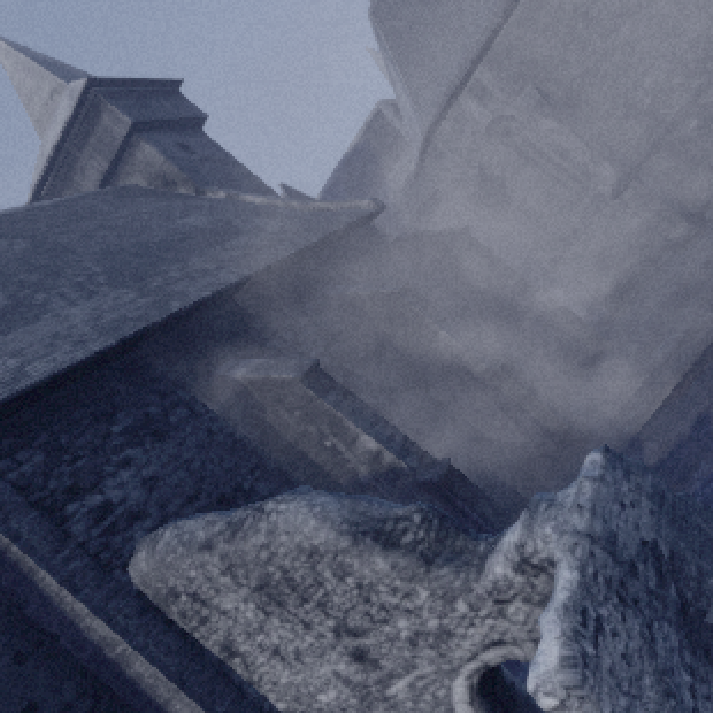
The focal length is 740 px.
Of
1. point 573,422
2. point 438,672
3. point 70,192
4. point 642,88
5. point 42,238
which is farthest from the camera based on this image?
point 70,192

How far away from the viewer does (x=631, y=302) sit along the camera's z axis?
66.4ft

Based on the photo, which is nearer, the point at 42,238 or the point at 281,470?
the point at 281,470

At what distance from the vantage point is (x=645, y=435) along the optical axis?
11.6 m

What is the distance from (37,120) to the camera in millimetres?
22593

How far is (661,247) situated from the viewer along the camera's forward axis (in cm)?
1983

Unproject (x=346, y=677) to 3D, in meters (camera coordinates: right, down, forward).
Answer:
(-0.07, 3.19, 7.62)

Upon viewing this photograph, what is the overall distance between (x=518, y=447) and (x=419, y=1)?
14.7m

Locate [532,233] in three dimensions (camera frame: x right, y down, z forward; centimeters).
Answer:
(517, -362, 2089)

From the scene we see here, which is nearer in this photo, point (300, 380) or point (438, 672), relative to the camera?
point (438, 672)

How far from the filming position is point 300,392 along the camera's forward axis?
11.1m

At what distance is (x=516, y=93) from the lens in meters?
19.9

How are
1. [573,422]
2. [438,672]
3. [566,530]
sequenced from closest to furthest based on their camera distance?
[566,530]
[438,672]
[573,422]

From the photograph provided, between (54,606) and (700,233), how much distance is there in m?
16.6

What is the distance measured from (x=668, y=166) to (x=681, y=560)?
15.3 m

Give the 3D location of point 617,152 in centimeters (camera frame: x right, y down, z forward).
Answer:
(717, -559, 1932)

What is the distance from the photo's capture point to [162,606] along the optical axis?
8354mm

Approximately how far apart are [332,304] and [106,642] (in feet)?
27.7

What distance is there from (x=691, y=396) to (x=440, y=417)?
482 cm

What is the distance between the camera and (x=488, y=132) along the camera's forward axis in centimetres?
2092

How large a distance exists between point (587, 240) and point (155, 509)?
1567cm

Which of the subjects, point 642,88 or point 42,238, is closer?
point 42,238

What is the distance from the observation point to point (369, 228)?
62.2ft
